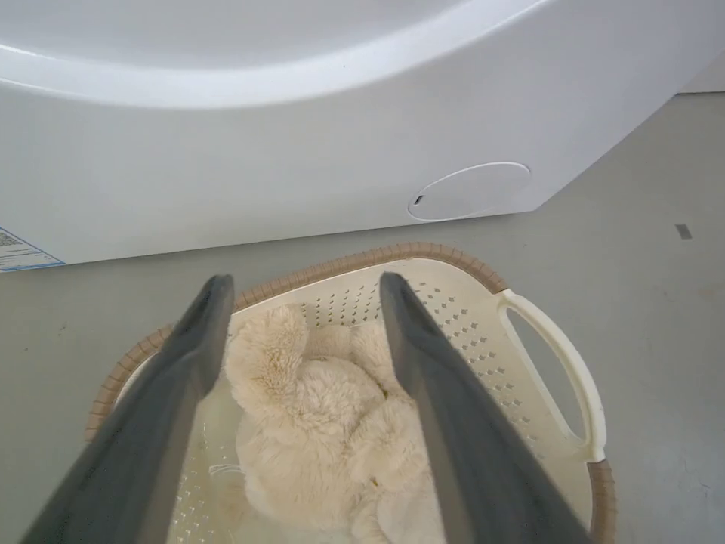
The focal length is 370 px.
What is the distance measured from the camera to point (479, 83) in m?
0.230

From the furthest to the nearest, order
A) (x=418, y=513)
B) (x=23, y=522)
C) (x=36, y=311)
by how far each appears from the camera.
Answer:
(x=36, y=311), (x=23, y=522), (x=418, y=513)

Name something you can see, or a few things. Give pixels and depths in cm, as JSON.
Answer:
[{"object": "plush toy", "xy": [310, 409], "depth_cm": 25.7}]

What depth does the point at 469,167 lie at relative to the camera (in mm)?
326

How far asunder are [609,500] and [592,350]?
0.238m

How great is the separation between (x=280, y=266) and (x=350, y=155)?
0.182 metres

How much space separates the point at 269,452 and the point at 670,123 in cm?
70.5

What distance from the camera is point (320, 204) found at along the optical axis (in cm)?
33.8

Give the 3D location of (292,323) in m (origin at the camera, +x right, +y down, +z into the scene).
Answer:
(-0.055, 0.041, 0.283)

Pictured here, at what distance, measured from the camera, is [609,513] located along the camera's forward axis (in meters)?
0.229

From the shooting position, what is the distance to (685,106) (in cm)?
59.6

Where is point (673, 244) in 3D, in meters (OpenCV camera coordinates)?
(0.394, -0.035, 0.508)

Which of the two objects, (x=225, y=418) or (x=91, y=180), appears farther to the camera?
(x=225, y=418)

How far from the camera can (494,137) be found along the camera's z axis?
0.950ft

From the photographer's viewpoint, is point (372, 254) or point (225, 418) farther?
point (225, 418)

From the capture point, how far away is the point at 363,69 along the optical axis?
20.8 cm

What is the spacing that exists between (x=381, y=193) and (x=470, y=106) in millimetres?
113

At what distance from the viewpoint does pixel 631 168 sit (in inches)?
21.30
